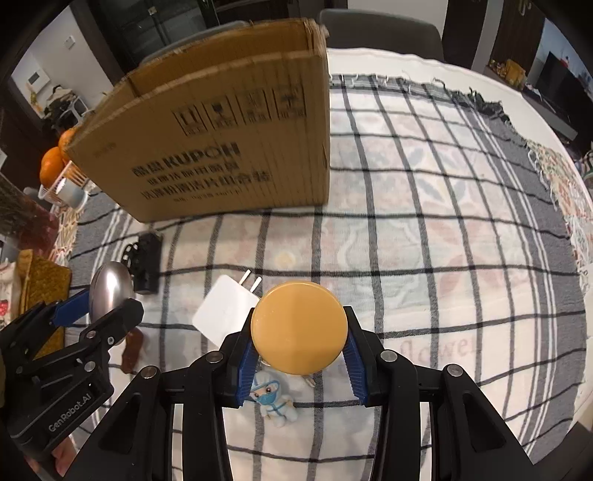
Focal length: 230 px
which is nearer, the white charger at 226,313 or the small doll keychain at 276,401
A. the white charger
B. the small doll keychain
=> B
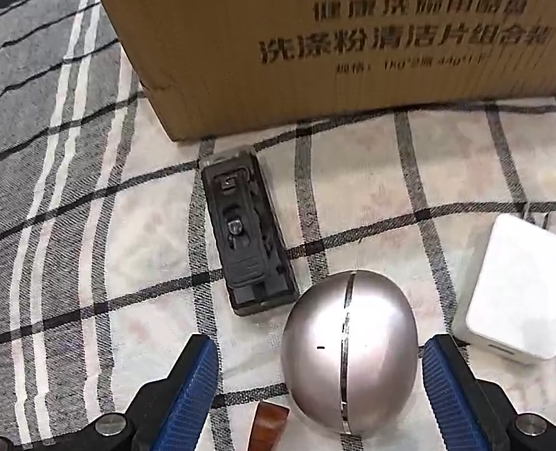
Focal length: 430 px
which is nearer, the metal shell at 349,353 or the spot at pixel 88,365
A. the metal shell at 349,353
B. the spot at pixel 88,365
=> A
